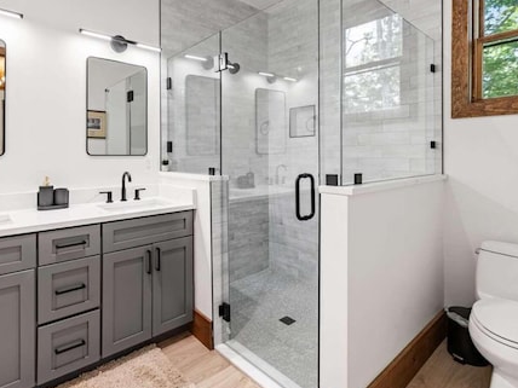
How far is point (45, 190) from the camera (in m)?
2.137
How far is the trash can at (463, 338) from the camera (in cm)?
200.2
